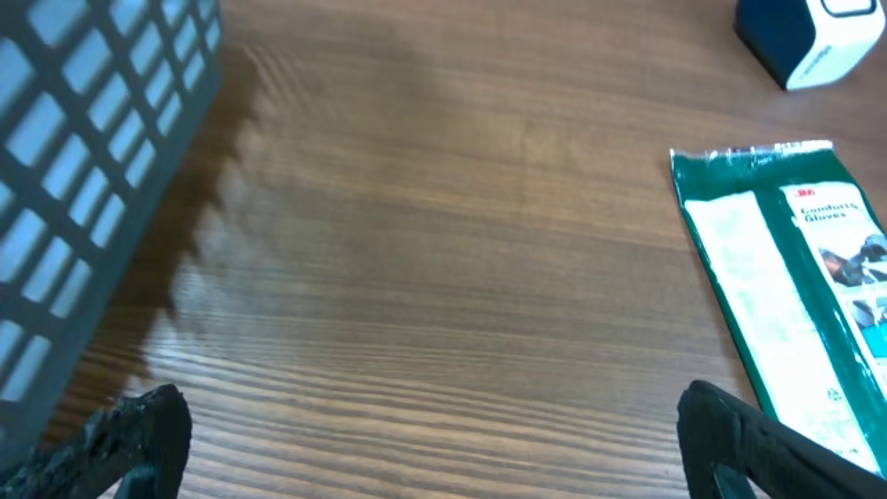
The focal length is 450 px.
In the left-right direction, how far is the packet at [786, 233] from the fingers?
A) left by 0.25 meters
B) right by 0.25 meters
Answer: B)
how much further does the gripper need to advance to be level with the packet at [786, 233]
A) 0.39 meters
B) 0.23 meters
C) 0.13 meters
Answer: B)
